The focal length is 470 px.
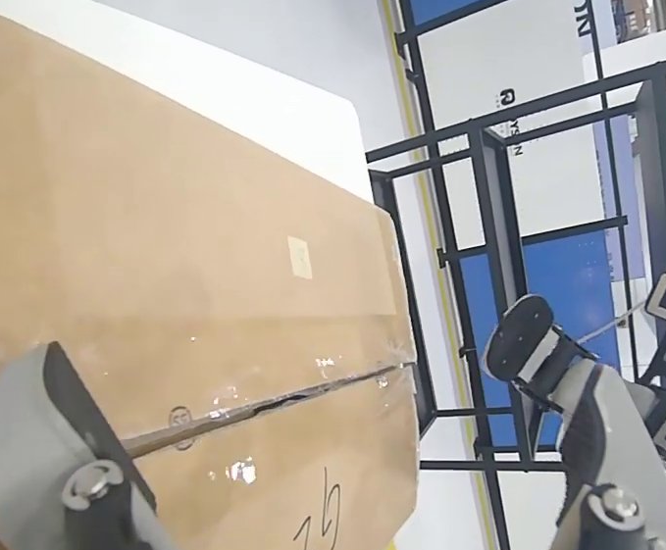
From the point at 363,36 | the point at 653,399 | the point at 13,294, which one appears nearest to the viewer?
the point at 13,294

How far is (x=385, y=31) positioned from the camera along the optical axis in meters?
2.986

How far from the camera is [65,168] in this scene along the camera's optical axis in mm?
138

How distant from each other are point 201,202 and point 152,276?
0.138 feet

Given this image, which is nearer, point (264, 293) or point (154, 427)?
point (154, 427)

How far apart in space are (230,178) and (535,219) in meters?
3.083

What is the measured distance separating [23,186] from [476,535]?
3.271 meters

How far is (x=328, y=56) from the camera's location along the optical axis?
226.2 cm

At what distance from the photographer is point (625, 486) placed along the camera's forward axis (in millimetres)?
79

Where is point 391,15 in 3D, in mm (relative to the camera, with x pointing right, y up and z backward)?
(367, 1593, -3120)

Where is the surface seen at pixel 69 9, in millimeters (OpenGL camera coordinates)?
(-181, 182, -353)

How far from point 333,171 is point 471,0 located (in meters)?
2.821

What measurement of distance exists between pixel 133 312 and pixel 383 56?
304.3cm

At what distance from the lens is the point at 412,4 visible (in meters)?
3.093

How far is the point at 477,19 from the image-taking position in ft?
9.671

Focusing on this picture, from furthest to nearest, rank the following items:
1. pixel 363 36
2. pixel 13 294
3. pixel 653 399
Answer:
pixel 363 36 → pixel 653 399 → pixel 13 294

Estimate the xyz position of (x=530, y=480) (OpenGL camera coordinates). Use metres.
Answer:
(1.323, -1.366, -2.894)

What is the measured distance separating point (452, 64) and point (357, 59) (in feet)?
2.640

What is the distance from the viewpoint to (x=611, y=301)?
2828 mm

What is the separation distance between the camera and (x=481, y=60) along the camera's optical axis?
9.737 feet

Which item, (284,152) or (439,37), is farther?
(439,37)

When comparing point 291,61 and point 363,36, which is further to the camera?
point 363,36

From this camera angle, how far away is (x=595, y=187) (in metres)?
2.801
